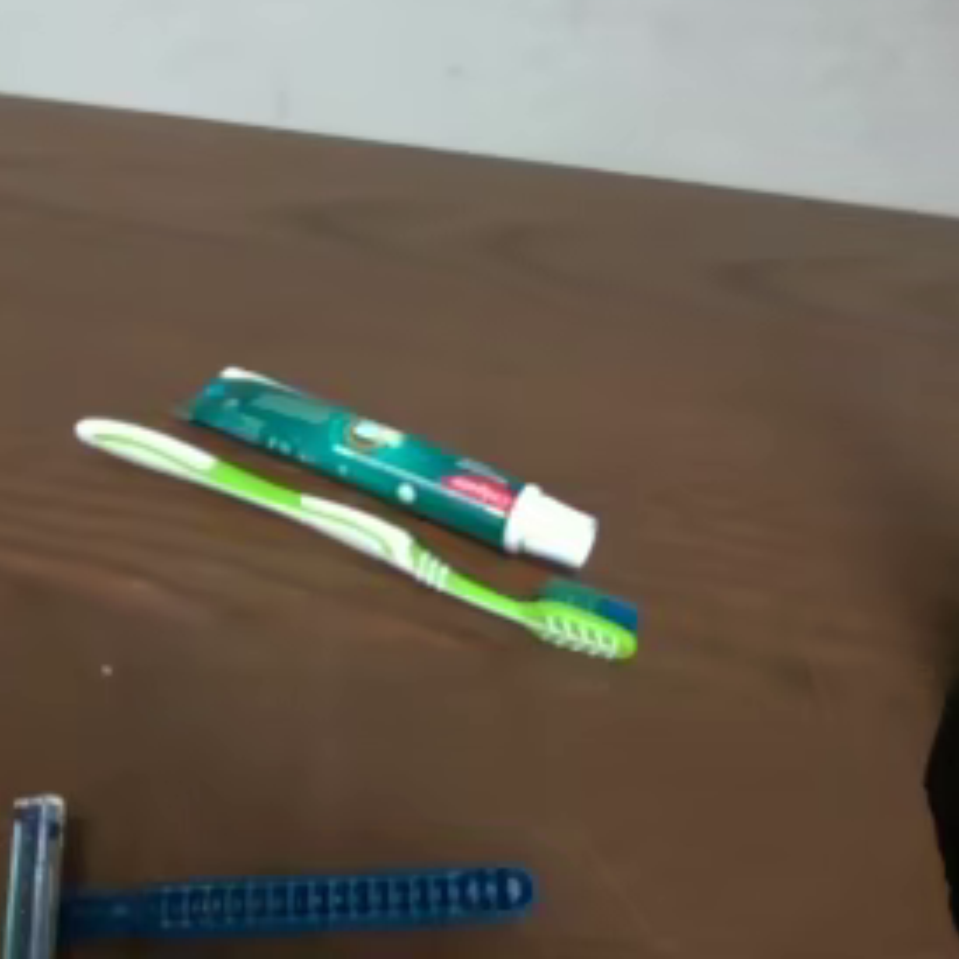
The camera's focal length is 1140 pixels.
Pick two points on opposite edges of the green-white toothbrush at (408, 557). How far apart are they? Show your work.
Real size ~ 18.5 cm
Opposite edges: (81, 439), (634, 639)
Size in pixels = sqrt((634 - 81)**2 + (639 - 439)**2) = 588 px
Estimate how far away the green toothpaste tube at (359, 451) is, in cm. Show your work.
Real size ~ 14.0 cm
Opposite edges: (208, 388), (589, 547)
Size in pixels = sqrt((589 - 208)**2 + (547 - 388)**2) = 413 px
Depth = focal length * real size / size in pixels = 1140 * 14.0 / 413 = 38.6 cm
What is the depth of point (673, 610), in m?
0.343
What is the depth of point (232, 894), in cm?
24.6
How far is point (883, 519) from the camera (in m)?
0.391
